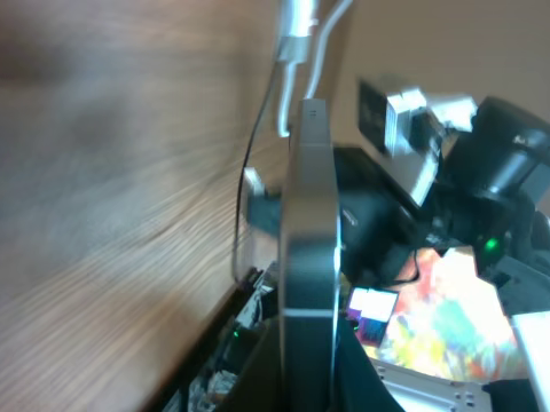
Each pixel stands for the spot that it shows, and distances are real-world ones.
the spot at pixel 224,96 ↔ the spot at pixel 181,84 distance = 72mm
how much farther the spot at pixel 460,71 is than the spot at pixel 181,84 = 451mm
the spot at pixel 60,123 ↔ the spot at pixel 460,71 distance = 767mm
